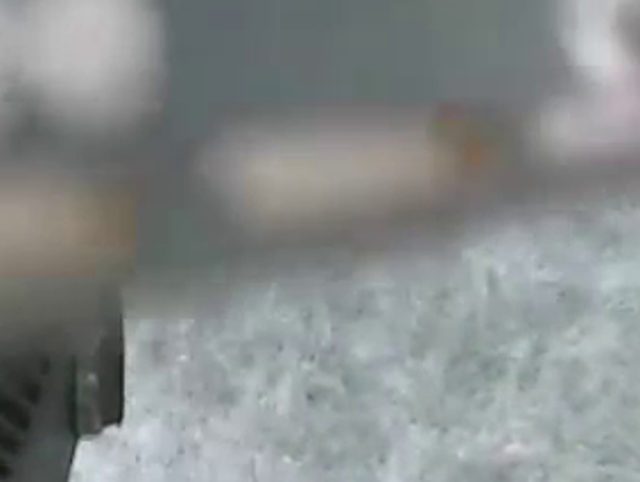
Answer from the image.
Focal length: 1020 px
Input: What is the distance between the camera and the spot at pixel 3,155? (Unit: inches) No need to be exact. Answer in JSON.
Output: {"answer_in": 5}
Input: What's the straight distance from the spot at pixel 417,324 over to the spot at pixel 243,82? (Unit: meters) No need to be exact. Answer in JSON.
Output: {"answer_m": 0.04}
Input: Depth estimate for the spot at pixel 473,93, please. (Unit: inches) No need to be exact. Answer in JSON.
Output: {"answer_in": 6}
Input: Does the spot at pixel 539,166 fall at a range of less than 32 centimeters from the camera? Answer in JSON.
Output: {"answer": true}
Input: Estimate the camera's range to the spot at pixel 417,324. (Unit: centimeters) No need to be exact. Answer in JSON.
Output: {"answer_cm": 15}
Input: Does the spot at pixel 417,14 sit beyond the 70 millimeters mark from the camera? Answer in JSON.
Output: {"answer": true}
